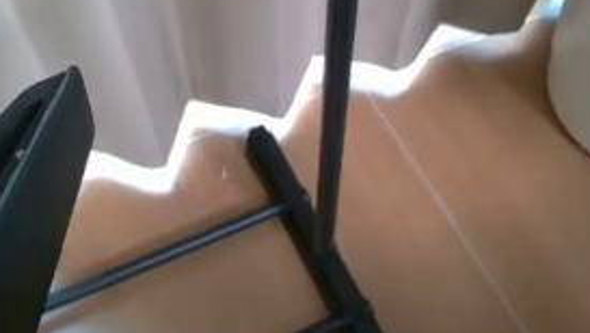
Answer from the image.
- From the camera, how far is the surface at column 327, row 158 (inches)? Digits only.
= 26.5
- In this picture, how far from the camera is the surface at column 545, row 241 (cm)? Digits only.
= 89.6
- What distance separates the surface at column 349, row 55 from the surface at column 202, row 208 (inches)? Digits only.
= 16.9
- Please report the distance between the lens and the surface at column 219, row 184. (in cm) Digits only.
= 94.3
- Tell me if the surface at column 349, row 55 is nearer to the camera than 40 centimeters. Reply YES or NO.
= NO
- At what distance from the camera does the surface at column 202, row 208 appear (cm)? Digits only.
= 92.3
